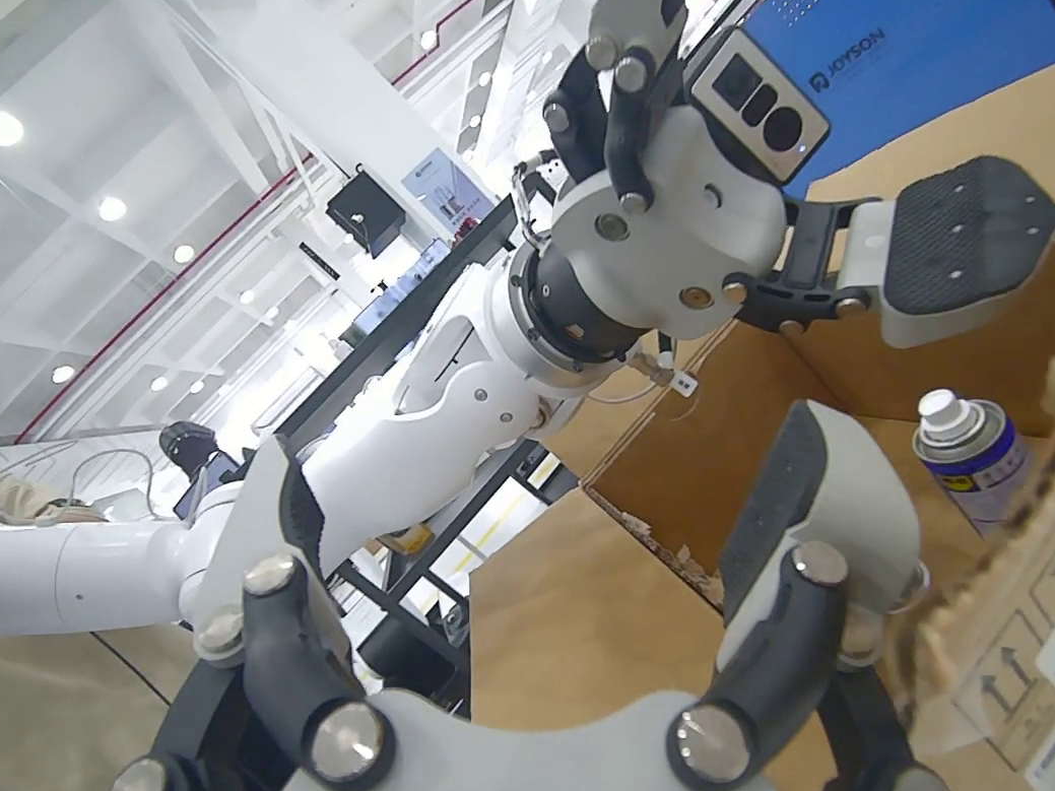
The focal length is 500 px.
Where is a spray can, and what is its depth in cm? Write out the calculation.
Location: (969, 459)
Edge pixels: (936, 481), (1012, 421)
Apparent size = sqrt((1012 - 936)^2 + (481 - 421)^2) = 97 px
Real size: about 4.6 cm
Distance from the camera = focal length * real size / apparent size = 500 * 4.6 / 97 = 23.7 cm
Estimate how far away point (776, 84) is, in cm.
19.1
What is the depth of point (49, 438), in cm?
430.6
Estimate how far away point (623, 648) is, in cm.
22.5
